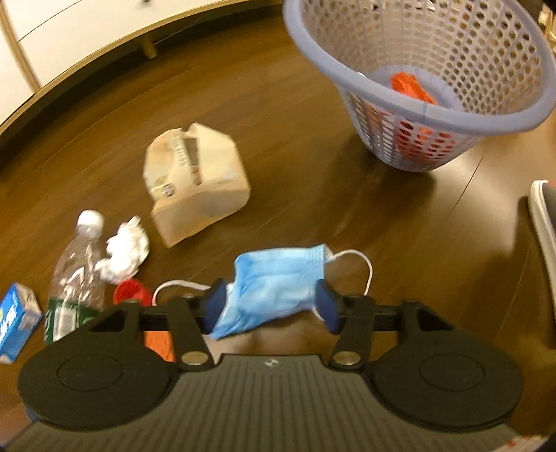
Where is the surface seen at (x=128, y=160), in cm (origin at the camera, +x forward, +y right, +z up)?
(34.8, -22.5, 9.7)

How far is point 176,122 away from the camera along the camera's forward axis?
39.0 cm

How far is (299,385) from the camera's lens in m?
0.053

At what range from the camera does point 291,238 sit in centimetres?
27.0

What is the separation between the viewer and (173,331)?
0.075 metres

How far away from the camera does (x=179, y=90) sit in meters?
0.451

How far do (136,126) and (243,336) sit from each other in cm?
39.6

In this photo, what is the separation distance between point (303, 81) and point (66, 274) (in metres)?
0.491

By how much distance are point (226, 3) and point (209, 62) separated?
0.706ft

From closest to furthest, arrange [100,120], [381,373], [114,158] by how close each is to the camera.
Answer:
[381,373]
[114,158]
[100,120]

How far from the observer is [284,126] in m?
0.368

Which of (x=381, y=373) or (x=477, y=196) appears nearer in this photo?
(x=381, y=373)

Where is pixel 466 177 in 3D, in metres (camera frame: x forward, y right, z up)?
(0.320, 0.304, 0.072)

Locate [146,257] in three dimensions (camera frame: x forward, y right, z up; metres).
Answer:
(0.259, -0.140, -0.037)

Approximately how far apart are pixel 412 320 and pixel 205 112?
0.422 m

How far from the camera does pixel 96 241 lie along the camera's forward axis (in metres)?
0.230

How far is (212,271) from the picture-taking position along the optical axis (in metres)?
0.252

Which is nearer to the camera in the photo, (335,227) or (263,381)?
(263,381)

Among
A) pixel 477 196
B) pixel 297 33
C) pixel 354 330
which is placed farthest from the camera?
pixel 477 196

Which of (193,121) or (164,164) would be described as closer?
(164,164)

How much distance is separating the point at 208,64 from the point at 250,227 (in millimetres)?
459

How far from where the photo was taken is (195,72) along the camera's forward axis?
491 mm
